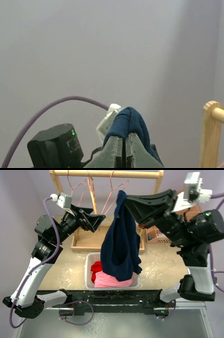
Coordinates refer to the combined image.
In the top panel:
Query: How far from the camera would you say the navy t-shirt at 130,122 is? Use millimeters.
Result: 141 millimeters.
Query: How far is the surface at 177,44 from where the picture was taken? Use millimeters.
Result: 887 millimeters.
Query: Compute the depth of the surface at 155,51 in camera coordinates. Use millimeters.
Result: 863 millimeters.
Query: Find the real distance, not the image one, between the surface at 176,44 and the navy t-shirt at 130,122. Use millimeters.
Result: 791 millimeters.
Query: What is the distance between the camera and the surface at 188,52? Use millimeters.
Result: 910 millimeters.
